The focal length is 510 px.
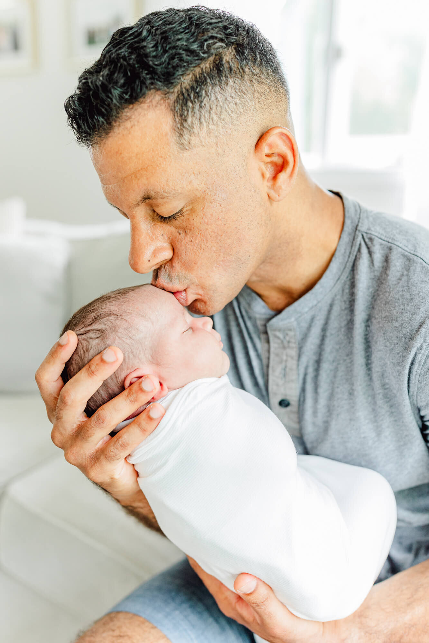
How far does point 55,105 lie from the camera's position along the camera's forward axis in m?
3.20

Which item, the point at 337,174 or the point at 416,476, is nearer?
the point at 416,476

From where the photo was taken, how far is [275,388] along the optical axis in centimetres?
123

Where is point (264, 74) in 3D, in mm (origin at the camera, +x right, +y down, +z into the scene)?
(101, -502, 1037)

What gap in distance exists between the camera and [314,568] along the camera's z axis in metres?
0.89

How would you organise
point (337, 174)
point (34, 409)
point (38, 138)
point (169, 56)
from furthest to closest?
point (38, 138) > point (337, 174) > point (34, 409) > point (169, 56)

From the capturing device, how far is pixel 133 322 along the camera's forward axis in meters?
0.96

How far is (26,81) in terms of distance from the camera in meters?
3.22

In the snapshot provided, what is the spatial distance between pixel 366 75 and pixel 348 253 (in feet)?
7.13

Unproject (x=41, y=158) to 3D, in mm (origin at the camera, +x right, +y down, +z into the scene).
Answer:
(-1134, -1069, 3352)

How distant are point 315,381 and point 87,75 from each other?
0.80 metres

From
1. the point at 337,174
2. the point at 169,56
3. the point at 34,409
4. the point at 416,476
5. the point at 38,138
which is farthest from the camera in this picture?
the point at 38,138

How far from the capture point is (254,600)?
887mm

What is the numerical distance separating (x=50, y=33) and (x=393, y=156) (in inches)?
86.0

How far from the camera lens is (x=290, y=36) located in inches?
104

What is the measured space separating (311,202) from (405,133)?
211cm

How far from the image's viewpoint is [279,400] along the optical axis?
4.03ft

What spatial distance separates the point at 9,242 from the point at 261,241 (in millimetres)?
1285

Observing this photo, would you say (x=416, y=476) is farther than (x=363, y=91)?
No

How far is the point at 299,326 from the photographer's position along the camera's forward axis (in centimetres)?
120

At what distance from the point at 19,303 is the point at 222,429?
135 cm

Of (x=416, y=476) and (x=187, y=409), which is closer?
(x=187, y=409)

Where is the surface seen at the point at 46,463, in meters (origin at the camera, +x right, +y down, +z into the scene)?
(-0.57, 0.48, 1.73)
